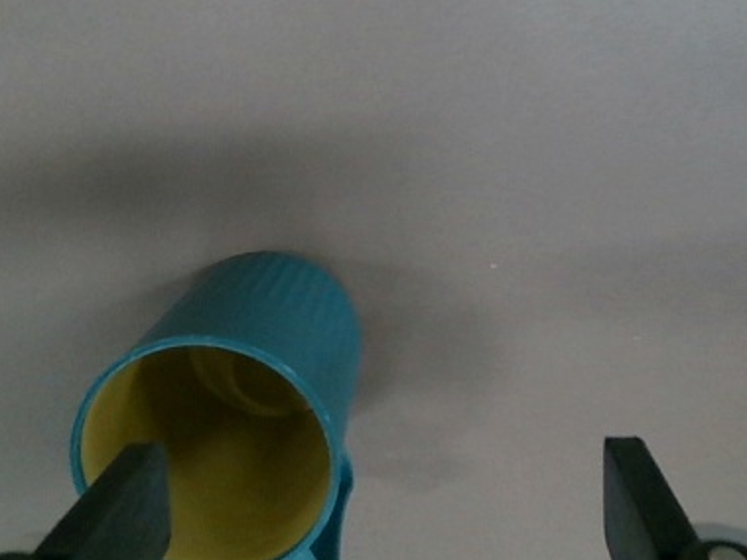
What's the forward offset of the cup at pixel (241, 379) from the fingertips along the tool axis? That'd be 0.15 metres.
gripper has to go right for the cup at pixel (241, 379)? No.
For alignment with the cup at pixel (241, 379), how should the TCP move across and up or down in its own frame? Move the gripper 0.07 metres left and 0.04 metres down.
